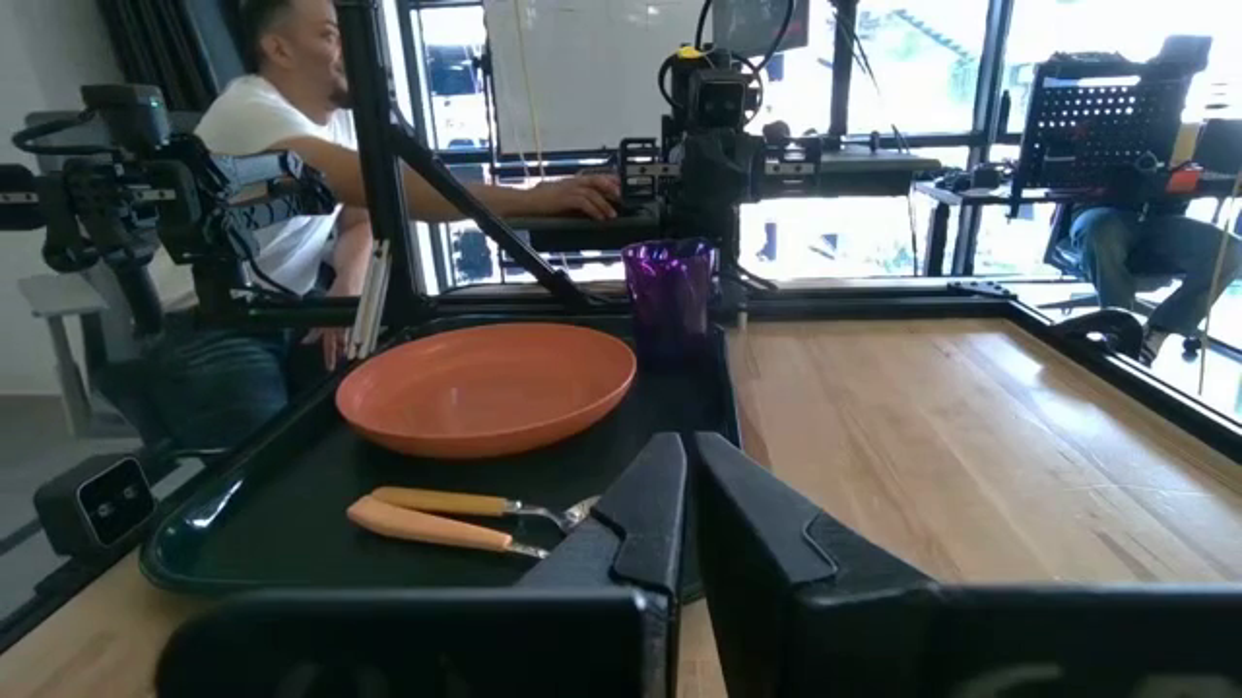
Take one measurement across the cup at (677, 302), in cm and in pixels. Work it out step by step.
Physical size ≈ 7.5 cm
Edge pixels: (632, 306), (708, 301)
Apparent size = √((708 − 632)² + (306 − 301)²) = 76 px
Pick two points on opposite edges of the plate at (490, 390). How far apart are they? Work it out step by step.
Physical size ≈ 23.5 cm
Edge pixels: (341, 409), (635, 373)
Apparent size = √((635 − 341)² + (409 − 373)²) = 296 px
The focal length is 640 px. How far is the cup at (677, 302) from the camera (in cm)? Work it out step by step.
Distance = focal length × physical size / apparent size = 640 × 7.5 / 76 = 63.2 cm
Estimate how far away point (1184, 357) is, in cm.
277.8
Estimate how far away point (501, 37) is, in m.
3.21
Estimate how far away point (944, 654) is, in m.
0.04
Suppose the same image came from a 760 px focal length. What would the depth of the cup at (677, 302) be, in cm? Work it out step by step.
Distance = focal length × physical size / apparent size = 760 × 7.5 / 76 = 75.0 cm
